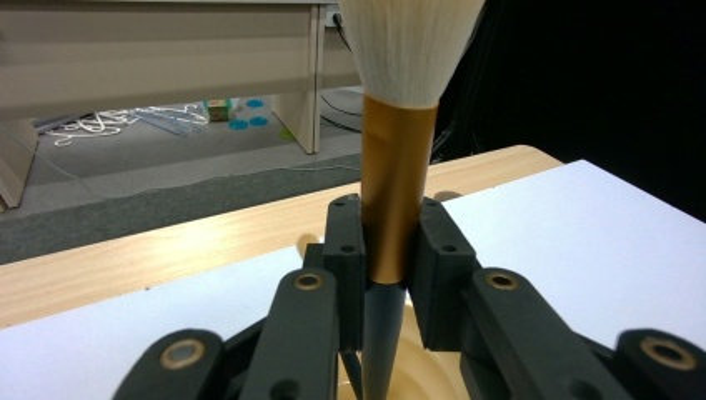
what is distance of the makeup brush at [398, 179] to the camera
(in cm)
The camera is 8.3 cm from the makeup brush at [398, 179].
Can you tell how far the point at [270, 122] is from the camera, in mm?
About 2054 mm.
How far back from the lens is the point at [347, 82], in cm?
About 168.3 cm.
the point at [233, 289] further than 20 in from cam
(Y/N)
N
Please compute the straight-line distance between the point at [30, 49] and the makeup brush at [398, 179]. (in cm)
Straight line: 148.5 cm.
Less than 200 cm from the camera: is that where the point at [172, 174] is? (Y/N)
Y
